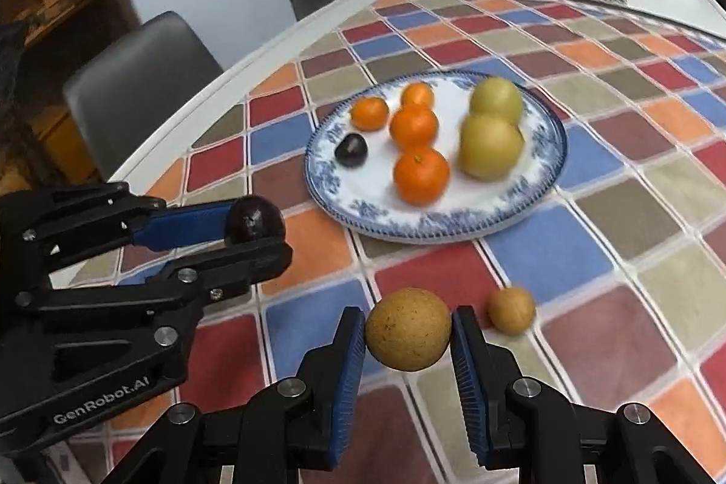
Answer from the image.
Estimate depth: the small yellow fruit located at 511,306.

18.7 centimetres

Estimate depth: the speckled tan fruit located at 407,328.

10.2 centimetres

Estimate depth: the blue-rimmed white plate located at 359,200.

27.1 centimetres

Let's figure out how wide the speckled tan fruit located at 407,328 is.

2.5 centimetres

